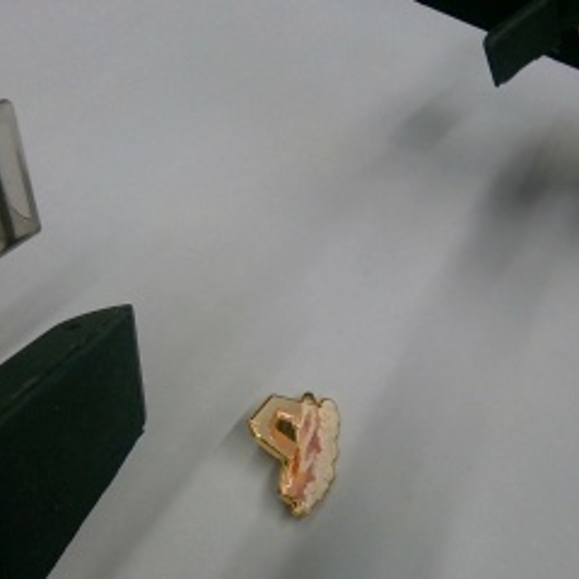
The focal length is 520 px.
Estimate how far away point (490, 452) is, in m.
0.177
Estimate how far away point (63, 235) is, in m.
0.196
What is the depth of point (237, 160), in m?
0.249
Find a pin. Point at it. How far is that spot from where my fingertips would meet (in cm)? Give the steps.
Where the fingertips would meet: at (397, 319), depth ≈ 11.2 cm
Pin: at (295, 425), depth ≈ 15.6 cm
Ahead = object depth − fingertip depth = 15.6 − 11.2 = 4.4 cm
Right of the fingertips ≈ -2.6 cm
Down from the fingertips ≈ 3.4 cm
Straight-line distance = √(ahead² + right² + down²) = √(4.4² + (-2.6)² + 3.4²) = 6.1 cm
